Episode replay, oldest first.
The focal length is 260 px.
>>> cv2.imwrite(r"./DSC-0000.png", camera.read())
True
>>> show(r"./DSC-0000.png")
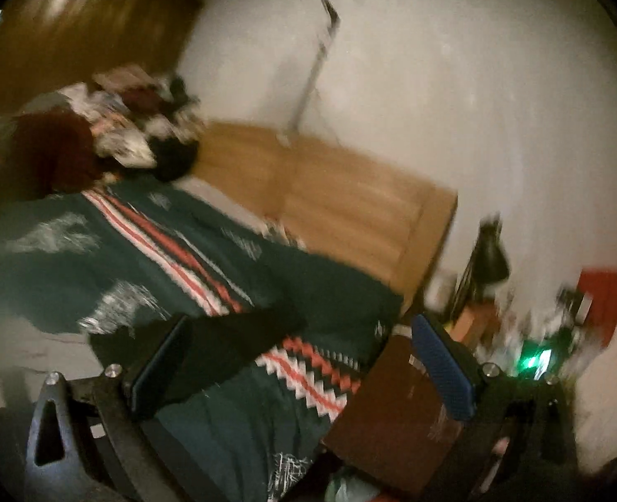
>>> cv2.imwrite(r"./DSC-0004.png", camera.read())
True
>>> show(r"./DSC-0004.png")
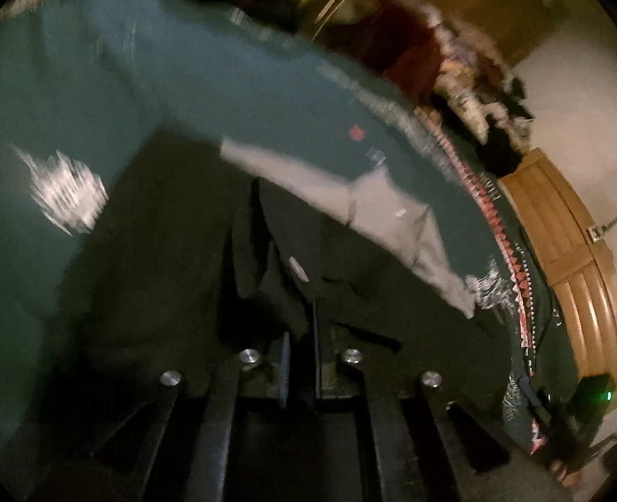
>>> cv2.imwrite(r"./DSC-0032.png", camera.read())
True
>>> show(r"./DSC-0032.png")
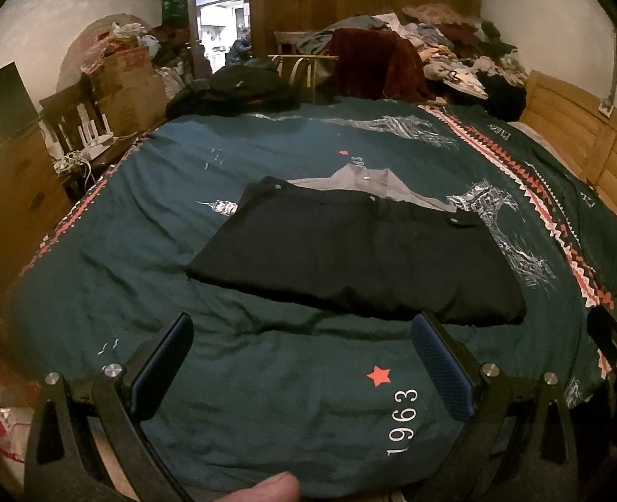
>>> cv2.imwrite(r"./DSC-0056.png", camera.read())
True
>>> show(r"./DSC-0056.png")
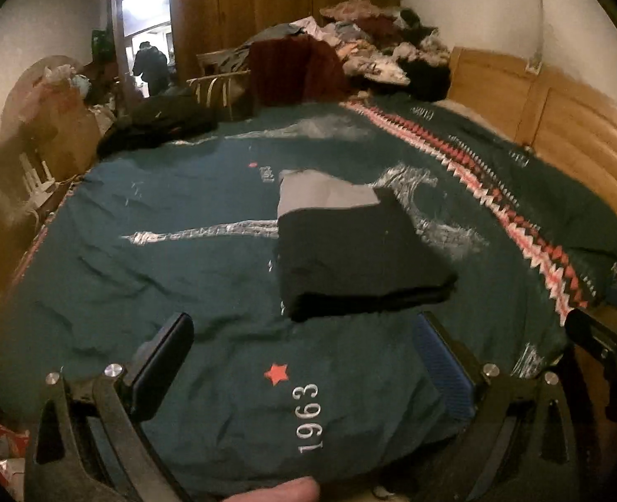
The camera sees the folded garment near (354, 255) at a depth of 16.7 in.
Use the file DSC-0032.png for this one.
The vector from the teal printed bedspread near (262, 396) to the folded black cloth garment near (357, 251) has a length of 9.9 in.
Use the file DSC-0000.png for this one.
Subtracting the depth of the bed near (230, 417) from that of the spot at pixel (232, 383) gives 2.9 in.
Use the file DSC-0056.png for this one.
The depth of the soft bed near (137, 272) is 15.4 in.
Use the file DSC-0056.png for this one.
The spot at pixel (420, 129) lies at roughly 35.3 in from the camera.
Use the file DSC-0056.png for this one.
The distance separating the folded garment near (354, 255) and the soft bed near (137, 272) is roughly 15.3 in.
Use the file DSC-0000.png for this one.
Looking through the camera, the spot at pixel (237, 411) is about 15.7 in away.
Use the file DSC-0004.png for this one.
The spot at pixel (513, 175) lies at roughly 42.7 in from the camera.
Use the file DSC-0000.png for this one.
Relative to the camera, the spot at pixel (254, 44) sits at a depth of 48.1 in.
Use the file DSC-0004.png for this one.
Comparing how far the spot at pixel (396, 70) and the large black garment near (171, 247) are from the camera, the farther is the spot at pixel (396, 70).
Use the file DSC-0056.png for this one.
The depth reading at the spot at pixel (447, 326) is 13.3 in.
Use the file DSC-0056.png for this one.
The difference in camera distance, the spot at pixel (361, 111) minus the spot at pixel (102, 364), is 34.4 in.
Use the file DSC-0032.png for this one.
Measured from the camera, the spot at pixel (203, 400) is 9.6 in away.
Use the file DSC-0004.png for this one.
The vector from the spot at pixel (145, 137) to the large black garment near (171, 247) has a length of 3.5 in.
